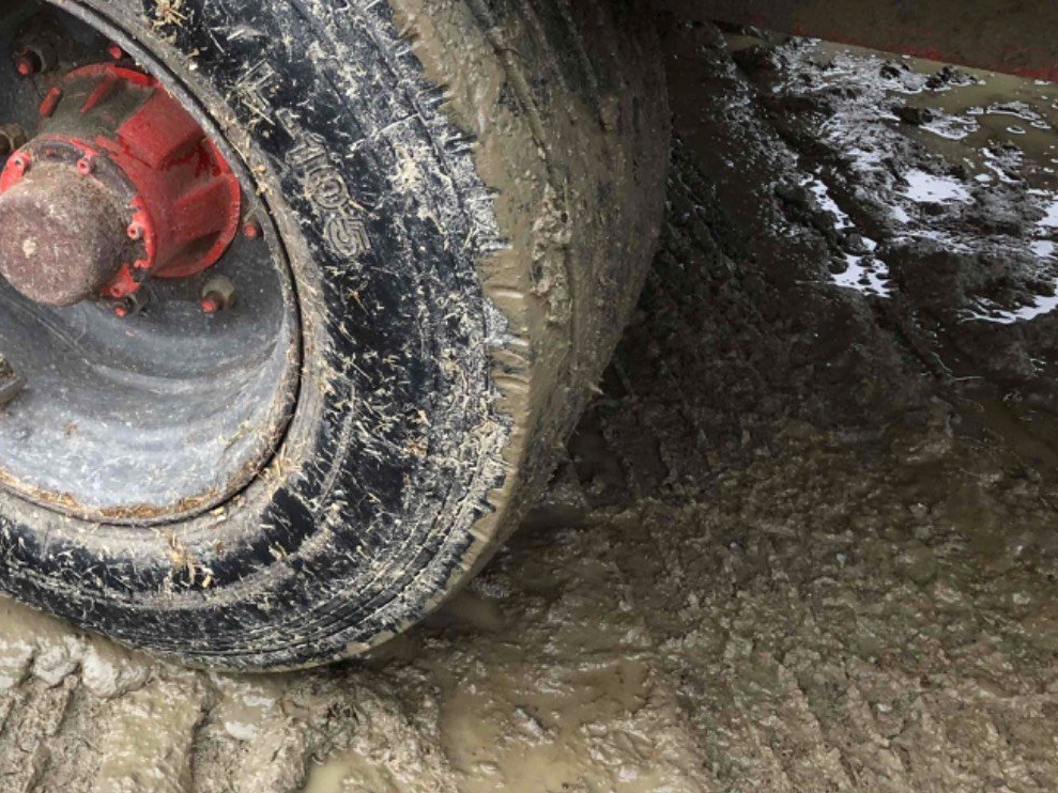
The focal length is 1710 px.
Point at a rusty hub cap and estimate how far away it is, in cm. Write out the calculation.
Location: (111, 191)
Edges: (0, 269), (203, 129)
Span in pixels = √((203 − 0)² + (269 − 129)²) = 247 px
True span ≈ 21.3 cm
Distance from the camera = focal length × true span / span in pixels = 1710 × 21.3 / 247 = 147.5 cm
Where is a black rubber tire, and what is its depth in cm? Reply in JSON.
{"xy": [300, 57], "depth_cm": 117.0}
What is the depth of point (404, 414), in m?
1.251
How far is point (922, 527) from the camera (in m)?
1.717
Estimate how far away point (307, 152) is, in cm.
119.6
